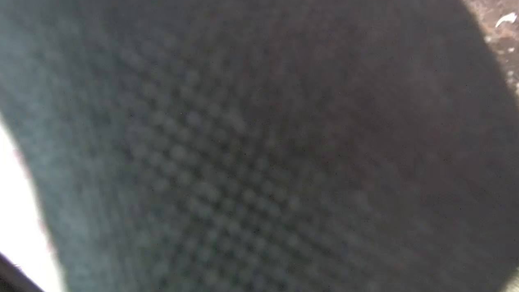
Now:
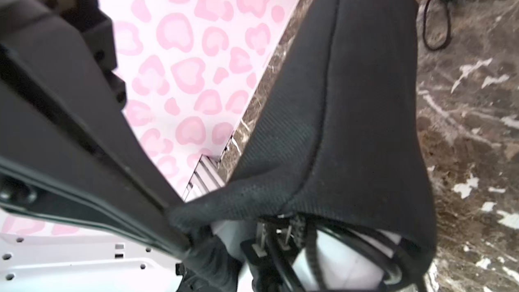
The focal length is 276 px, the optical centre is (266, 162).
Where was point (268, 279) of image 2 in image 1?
moved
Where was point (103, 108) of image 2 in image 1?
moved
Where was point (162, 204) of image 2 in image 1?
moved
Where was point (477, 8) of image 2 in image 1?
out of view
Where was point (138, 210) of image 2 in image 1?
moved
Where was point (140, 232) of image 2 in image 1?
moved
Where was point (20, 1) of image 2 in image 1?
moved
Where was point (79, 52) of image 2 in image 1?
moved
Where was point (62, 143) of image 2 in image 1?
moved
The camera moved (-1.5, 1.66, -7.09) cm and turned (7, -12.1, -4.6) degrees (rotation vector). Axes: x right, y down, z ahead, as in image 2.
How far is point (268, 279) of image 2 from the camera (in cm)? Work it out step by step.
In image 1: it moved, so can't triangulate
Estimated depth ≈ 10.6 cm
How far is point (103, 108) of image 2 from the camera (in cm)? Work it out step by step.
In image 1: it moved, so can't triangulate
Estimated depth ≈ 8.8 cm
